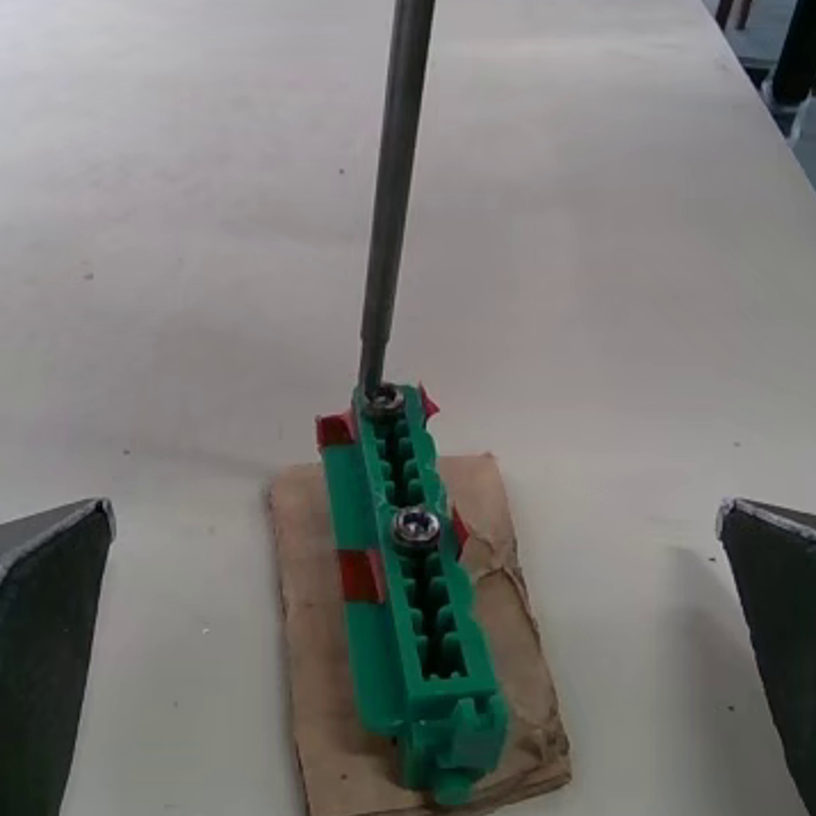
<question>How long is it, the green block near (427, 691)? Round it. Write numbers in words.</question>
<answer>two inches</answer>
